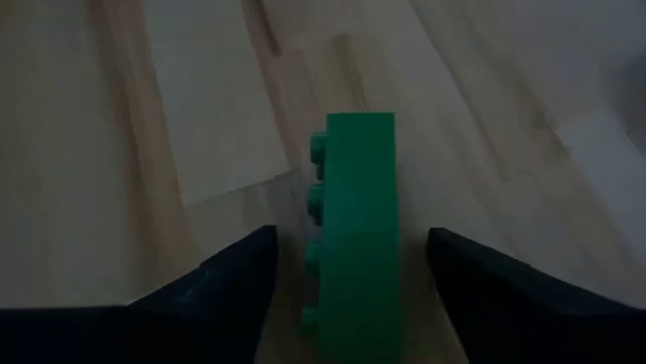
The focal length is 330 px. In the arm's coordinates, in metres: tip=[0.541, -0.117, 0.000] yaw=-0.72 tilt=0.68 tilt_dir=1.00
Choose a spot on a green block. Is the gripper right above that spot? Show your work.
Green block: pixel (359, 269)
Spot straight below the gripper: (357, 239)
Error right in the picture ≈ 0.001 m
Error up in the picture ≈ -0.011 m
Picture right, in the arm's axes = (cos(yaw), sin(yaw)) = (cos(-0.72), sin(-0.72)) = (0.752, -0.659)
Picture up, in the arm's axes = (-sin(yaw), cos(yaw)) = (0.659, 0.752)
Move = error right × picture right + error up × picture up = 0.001 × (0.752, -0.659) + (-0.011) × (0.659, 0.752) = (-0.006, -0.009) m
New position = tip + move = (0.541, -0.117) + (-0.006, -0.009) = (0.535, -0.126) m
Length of the move = √((-0.006)² + (-0.009)²) = 0.011 m
Lined up (within 0.02 m)? 0.011 < 0.02, so yes
